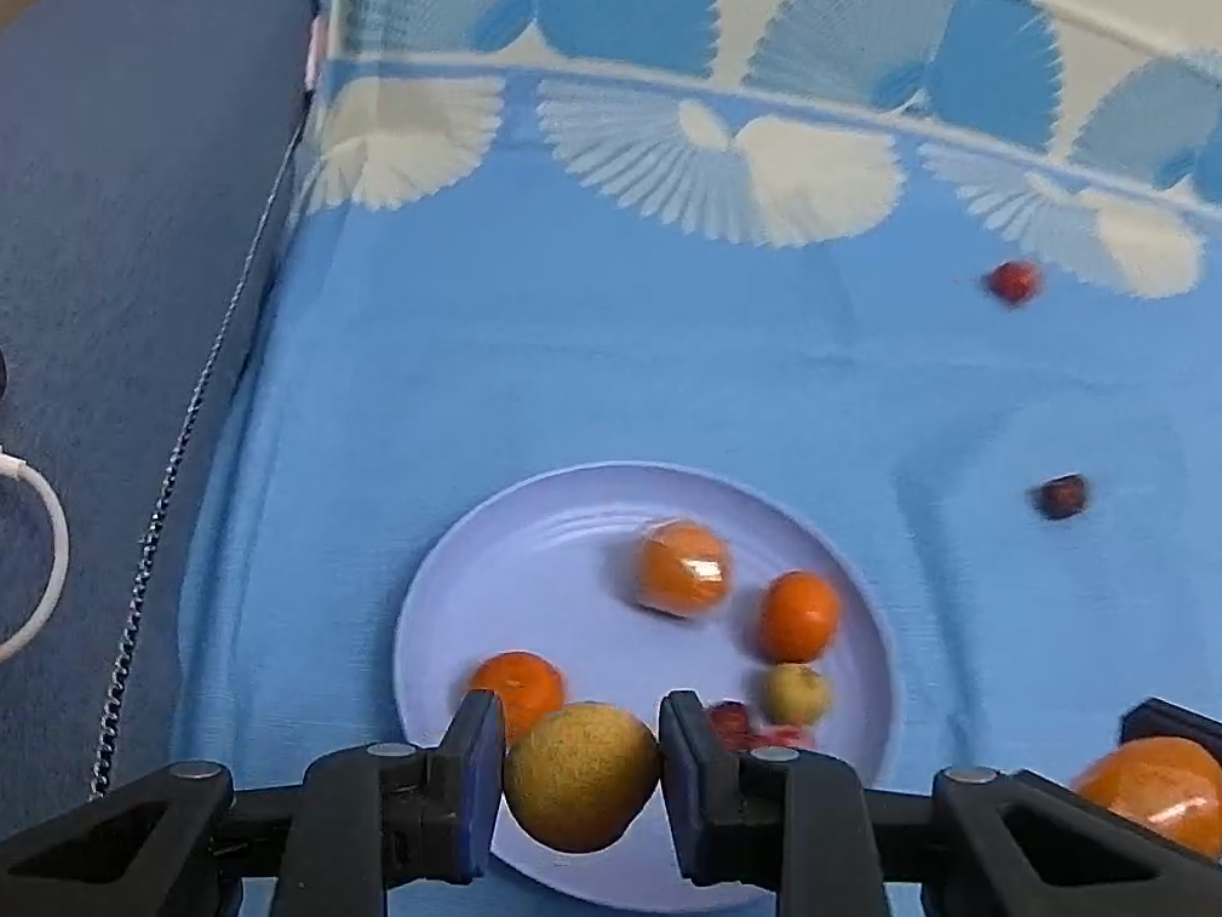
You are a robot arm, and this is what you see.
> Which of the yellow-brown round fruit at 583,774 or the red fruit at 1013,282 could be slid right, as the camera sees it, without getting any closer to the other?
the red fruit
> If the image is cropped to the columns between its left edge and the yellow-brown round fruit at 583,774's center, is the red fruit at 1013,282's center inside the crop?
no
> If a lamp at the camera lit two equally pale objects, which would get more light, the yellow-brown round fruit at 583,774 or the red fruit at 1013,282?
the yellow-brown round fruit
> If the only one of the yellow-brown round fruit at 583,774 and the red fruit at 1013,282 left unmoved is the one nearest the lens, is the red fruit at 1013,282 left unmoved?
no
